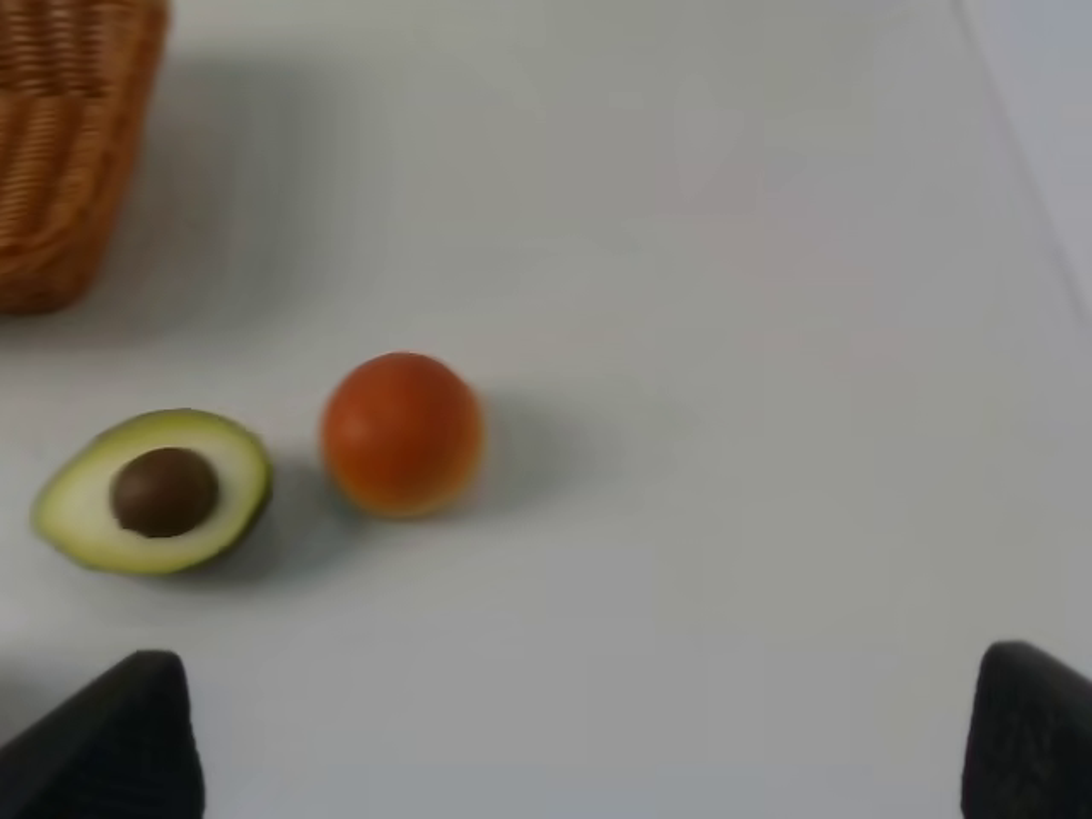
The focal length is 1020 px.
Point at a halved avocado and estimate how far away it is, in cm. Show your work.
Location: (154, 492)
Endpoints: (55, 547), (261, 444)
Span in pixels = √((261 − 55)² + (547 − 444)²) = 230 px
Real span ≈ 8.5 cm
Distance from the camera = focal length × real span / span in pixels = 1020 × 8.5 / 230 = 37.7 cm
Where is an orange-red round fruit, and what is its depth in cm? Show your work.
Location: (401, 434)
Endpoints: (344, 494), (461, 377)
Span in pixels = √((461 − 344)² + (494 − 377)²) = 165 px
Real span ≈ 6.6 cm
Distance from the camera = focal length × real span / span in pixels = 1020 × 6.6 / 165 = 40.8 cm
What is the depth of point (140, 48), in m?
0.484
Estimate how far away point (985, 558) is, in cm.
42.2
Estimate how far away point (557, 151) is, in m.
0.537
